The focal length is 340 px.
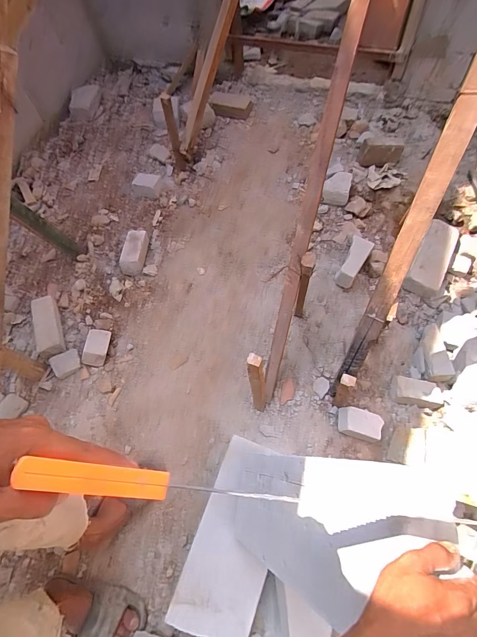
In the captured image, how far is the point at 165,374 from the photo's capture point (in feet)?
3.843

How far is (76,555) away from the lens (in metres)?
0.950

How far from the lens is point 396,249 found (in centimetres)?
83.6

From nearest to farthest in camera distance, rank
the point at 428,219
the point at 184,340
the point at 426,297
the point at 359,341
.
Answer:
1. the point at 428,219
2. the point at 359,341
3. the point at 184,340
4. the point at 426,297

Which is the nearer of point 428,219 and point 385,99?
point 428,219

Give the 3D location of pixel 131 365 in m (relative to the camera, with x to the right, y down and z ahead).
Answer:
(-0.375, 0.164, 1.181)

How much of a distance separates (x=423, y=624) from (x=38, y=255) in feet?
5.374

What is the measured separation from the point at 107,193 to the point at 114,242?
12.26 inches

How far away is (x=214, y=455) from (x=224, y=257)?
2.451ft

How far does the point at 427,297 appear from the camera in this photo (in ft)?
4.414

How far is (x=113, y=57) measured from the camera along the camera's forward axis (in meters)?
1.971

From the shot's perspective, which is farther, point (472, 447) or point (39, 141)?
point (39, 141)

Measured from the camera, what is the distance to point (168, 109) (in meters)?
1.344

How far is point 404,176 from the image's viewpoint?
5.053 feet

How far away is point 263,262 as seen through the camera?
1.358 metres

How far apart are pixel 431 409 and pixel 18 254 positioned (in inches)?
69.18

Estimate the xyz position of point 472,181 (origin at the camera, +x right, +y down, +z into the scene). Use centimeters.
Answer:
(105.5, -62.0, 151.9)

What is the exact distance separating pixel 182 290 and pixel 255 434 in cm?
59.7

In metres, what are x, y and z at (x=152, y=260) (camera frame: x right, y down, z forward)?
(-0.360, -0.241, 1.407)

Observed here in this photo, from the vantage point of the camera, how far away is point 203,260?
4.499ft

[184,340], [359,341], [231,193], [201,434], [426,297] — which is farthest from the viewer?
[231,193]

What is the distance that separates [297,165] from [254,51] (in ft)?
2.956
